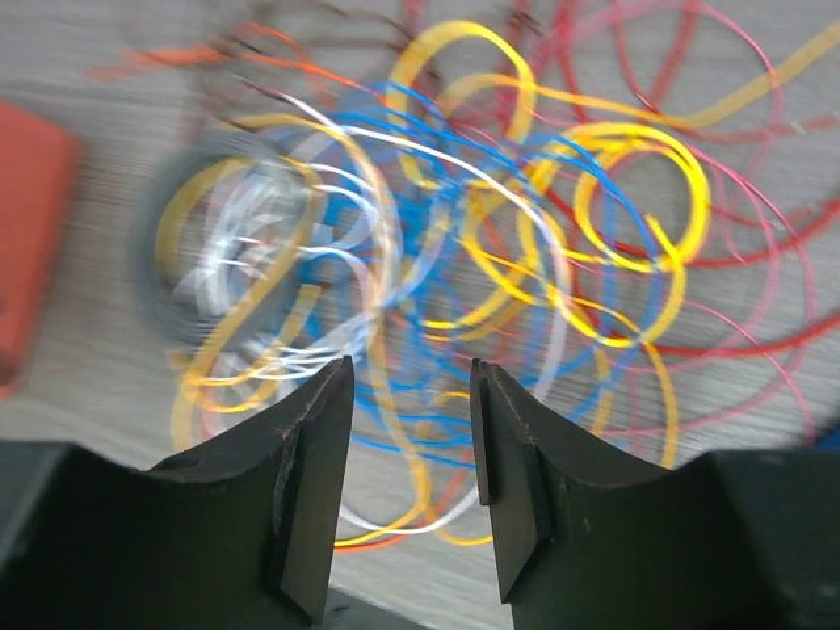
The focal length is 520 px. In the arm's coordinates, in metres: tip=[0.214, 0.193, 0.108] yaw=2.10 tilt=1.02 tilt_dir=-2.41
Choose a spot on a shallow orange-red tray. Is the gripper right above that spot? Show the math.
Shallow orange-red tray: at (40, 154)
Going straight down, the gripper lands at: (478, 375)
Gap right in the image ≈ -0.257 m
Gap up in the image ≈ 0.126 m
Image right, in the arm's axes = (cos(yaw), sin(yaw)) = (cos(2.10), sin(2.10)) = (-0.505, 0.863)
Image up, in the arm's axes = (-sin(yaw), cos(yaw)) = (-0.863, -0.505)
Move = gap right * image right + gap up * image up = -0.257 * (-0.505, 0.863) + 0.126 * (-0.863, -0.505) = (0.021, -0.285) m
New position = tip + move = (0.214, 0.193) + (0.021, -0.285) = (0.235, -0.092) m
Distance to move = sqrt(0.021^2 + (-0.285)^2) = 0.286 m
Lined up (within 0.02 m)? 0.286 >= 0.02, so no
